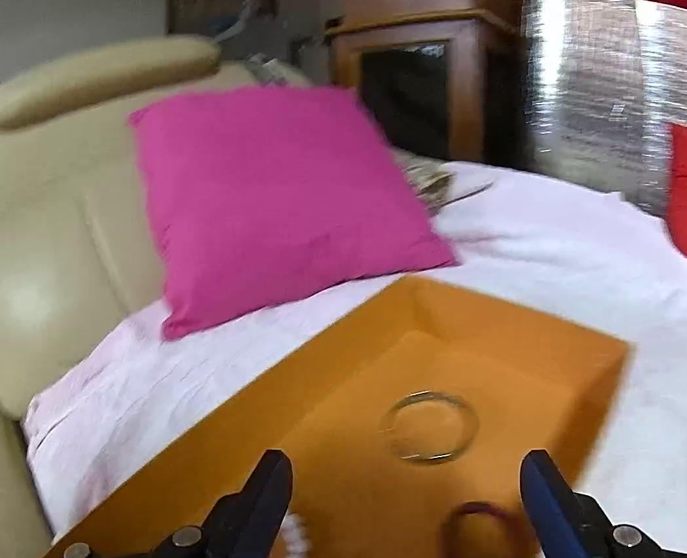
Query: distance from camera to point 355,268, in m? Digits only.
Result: 0.487
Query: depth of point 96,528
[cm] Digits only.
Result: 17.0
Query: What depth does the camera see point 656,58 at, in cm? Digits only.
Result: 64.7
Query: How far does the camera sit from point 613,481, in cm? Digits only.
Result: 19.1
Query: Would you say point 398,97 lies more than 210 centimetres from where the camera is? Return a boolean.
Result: False
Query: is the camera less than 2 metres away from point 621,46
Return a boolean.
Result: True
